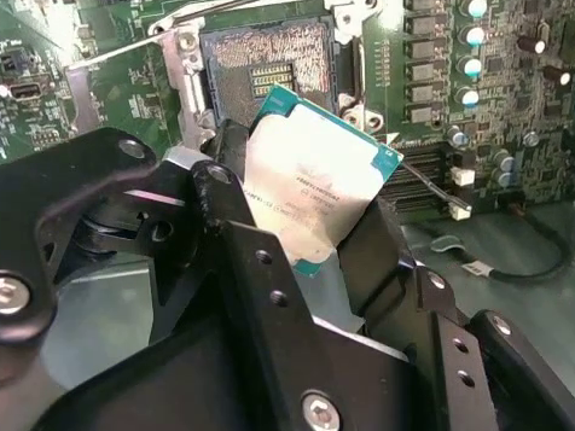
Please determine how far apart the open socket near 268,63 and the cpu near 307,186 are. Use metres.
0.097
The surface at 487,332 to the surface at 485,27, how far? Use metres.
0.165
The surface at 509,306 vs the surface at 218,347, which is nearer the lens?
surface at 218,347
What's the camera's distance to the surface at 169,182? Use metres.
0.109
